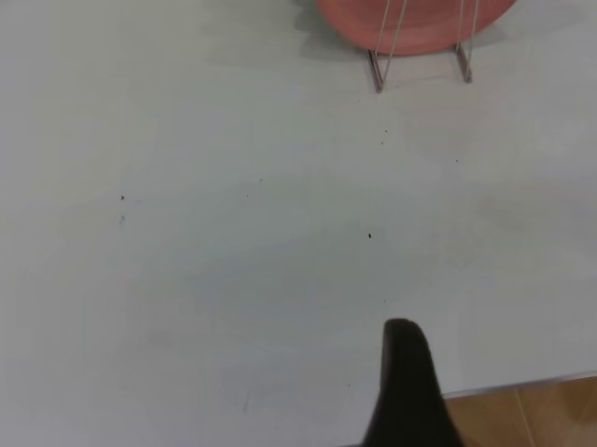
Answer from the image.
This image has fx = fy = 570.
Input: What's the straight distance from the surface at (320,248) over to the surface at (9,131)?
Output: roughly 31.5 cm
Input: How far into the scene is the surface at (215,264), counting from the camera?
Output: roughly 46.4 cm
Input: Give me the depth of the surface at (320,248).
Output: roughly 46.6 cm
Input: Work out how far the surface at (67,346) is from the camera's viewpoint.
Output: roughly 43.9 cm
